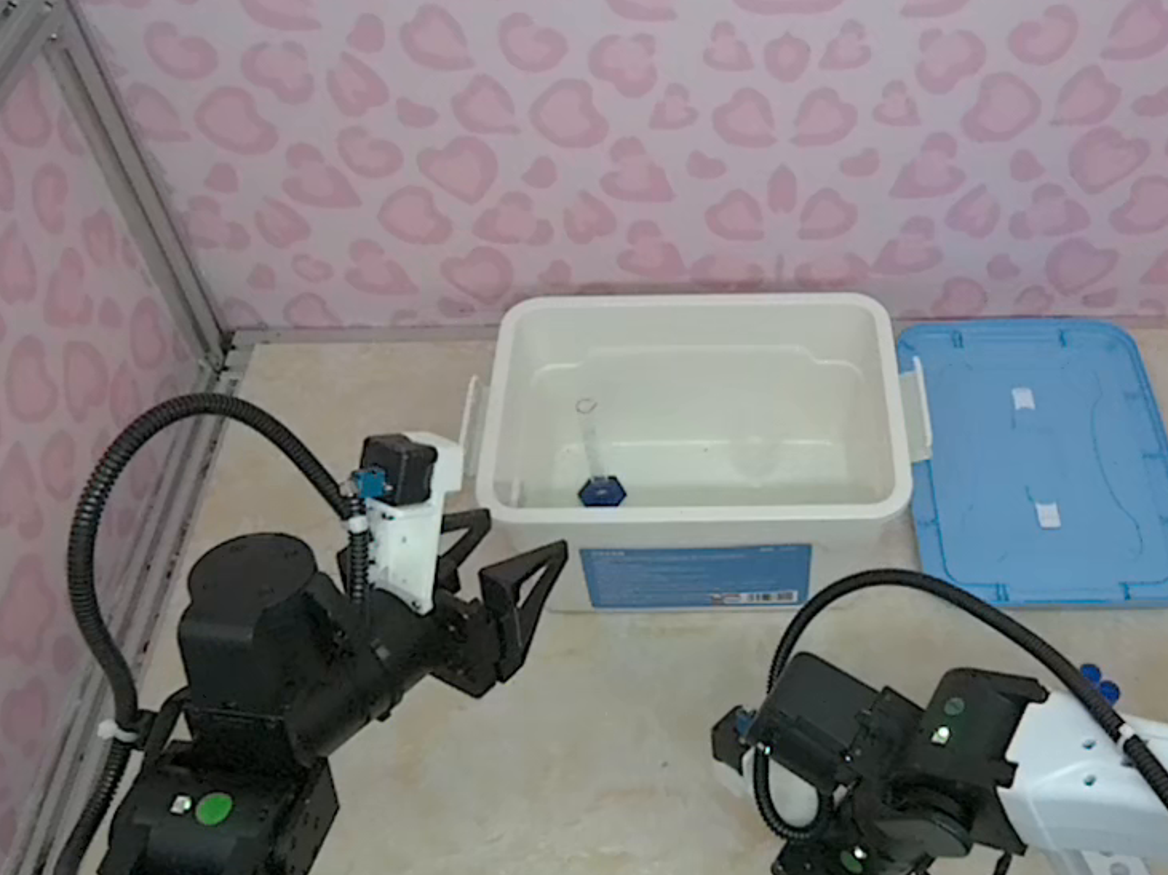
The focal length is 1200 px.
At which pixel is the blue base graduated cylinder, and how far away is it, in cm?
(599, 490), 108.9 cm
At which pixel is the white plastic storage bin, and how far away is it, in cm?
(703, 452), 112.5 cm
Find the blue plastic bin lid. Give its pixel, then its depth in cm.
(1050, 476), 110.6 cm
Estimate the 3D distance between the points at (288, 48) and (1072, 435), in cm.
78.7
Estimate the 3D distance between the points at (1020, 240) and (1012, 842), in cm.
74.1
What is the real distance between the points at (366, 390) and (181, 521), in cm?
20.9
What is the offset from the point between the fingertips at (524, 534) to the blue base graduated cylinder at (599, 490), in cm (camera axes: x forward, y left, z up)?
35.7, -1.0, 0.9
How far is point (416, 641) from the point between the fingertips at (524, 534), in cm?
11.6
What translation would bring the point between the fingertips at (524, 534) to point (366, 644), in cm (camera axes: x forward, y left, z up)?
-11.5, 6.3, -4.7
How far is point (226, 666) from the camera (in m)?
0.531
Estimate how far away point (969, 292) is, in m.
1.239
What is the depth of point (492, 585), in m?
0.646
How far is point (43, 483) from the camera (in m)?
0.992
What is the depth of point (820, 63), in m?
1.042
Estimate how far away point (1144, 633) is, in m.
1.005
